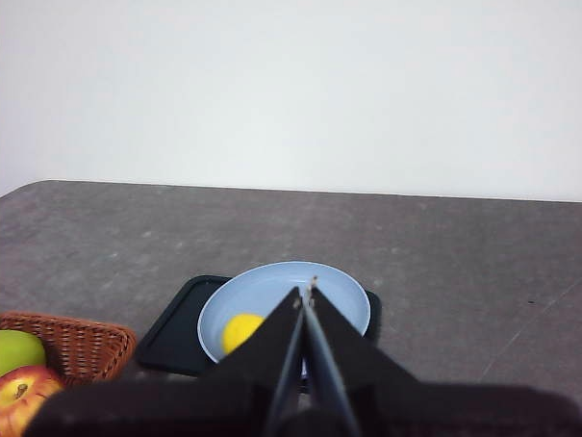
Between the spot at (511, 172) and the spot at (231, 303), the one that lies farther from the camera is the spot at (511, 172).
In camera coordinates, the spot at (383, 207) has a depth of 76.9 cm.
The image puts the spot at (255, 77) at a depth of 78.0 cm.
